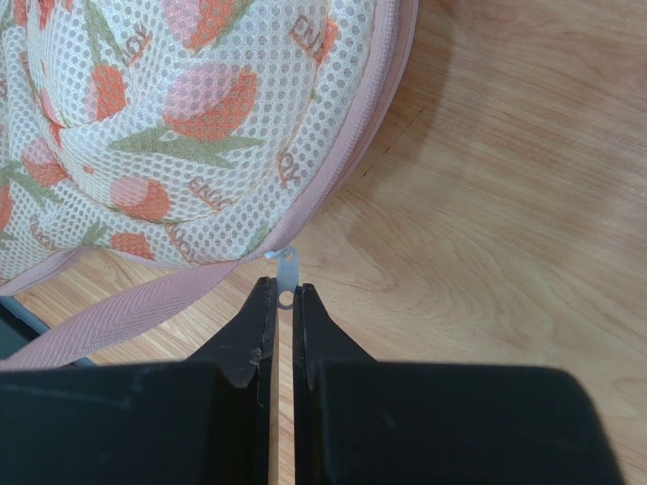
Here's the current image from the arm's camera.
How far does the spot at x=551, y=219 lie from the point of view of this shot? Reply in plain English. The spot at x=551, y=219 sits about 5.5 in away.
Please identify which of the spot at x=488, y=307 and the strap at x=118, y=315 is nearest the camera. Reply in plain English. Pretty sure it's the strap at x=118, y=315.
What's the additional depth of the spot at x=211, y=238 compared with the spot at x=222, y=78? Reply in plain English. My estimate is 1.1 in.
